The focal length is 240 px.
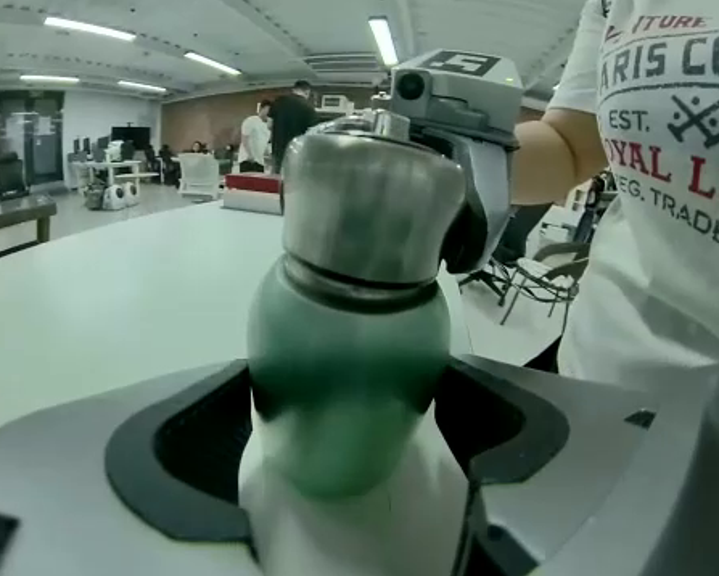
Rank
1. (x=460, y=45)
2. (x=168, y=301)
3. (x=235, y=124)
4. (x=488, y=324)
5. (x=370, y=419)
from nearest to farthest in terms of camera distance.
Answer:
(x=370, y=419), (x=168, y=301), (x=488, y=324), (x=460, y=45), (x=235, y=124)

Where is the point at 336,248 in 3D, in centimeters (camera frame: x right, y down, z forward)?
(-0.7, -1.2, 7.2)

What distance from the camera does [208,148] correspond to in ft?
13.557

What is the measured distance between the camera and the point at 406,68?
115mm

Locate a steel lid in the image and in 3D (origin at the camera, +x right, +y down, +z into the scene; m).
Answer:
(364, 195), at (0.002, -0.026, 0.065)

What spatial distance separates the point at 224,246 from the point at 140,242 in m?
0.139

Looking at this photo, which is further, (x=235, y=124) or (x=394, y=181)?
(x=235, y=124)

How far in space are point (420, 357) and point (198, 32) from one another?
4914mm

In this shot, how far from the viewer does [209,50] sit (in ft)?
8.329

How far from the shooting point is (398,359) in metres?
0.084

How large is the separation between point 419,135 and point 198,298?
236 millimetres

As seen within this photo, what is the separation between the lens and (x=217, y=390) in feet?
0.263

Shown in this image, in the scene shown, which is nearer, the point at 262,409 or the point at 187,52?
the point at 262,409

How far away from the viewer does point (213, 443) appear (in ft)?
0.256

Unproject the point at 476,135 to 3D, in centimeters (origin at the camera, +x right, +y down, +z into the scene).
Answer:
(7.0, -8.5, 11.6)

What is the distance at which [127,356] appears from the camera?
0.133 metres

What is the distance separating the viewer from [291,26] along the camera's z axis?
2.147 m

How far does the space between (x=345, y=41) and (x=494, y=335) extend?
4355 mm

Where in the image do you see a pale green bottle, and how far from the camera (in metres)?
(348,349), 0.080 metres
